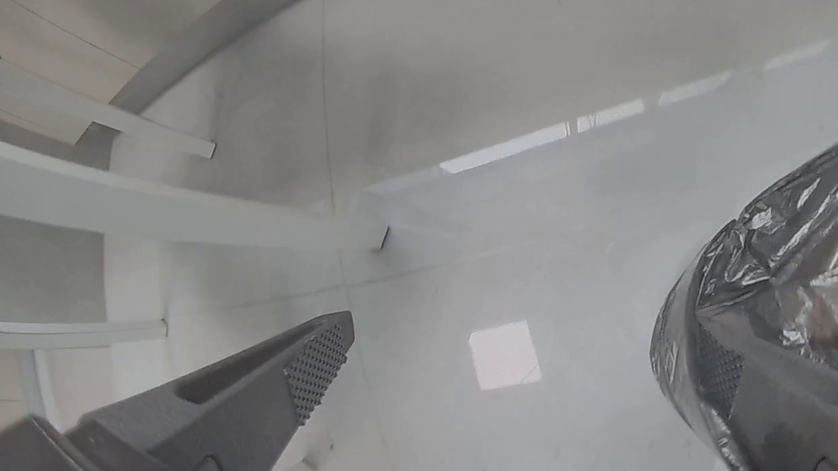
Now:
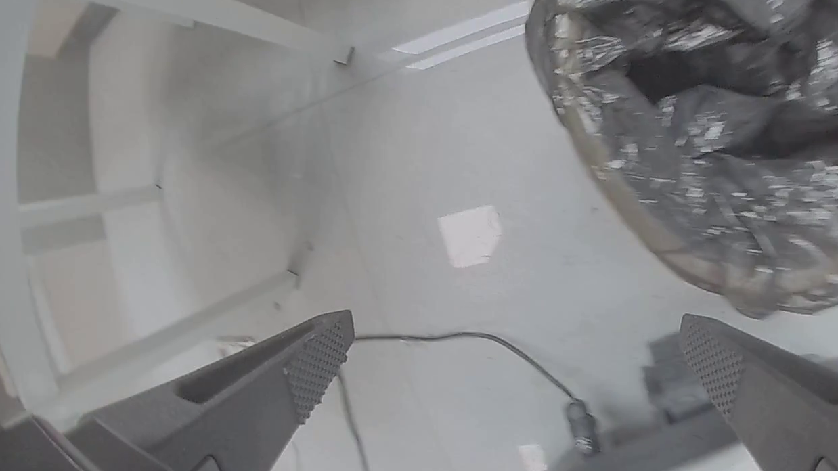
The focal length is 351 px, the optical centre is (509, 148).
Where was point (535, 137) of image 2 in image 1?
[621, 362]
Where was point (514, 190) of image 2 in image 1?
[591, 423]
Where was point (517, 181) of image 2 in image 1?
[595, 413]
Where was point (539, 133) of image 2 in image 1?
[626, 358]
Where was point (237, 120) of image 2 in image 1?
[252, 283]
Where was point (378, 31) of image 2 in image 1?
[421, 211]
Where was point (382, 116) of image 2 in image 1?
[424, 320]
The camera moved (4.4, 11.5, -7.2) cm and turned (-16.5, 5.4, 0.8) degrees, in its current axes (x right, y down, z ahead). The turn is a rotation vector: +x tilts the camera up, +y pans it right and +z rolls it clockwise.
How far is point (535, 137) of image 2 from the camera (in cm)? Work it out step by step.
In image 1: (621, 362)
Lens distortion: too large to triangulate
Estimated depth: about 39.8 cm
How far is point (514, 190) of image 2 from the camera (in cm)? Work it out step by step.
In image 1: (591, 423)
Lens distortion: too large to triangulate
Estimated depth: about 40.3 cm
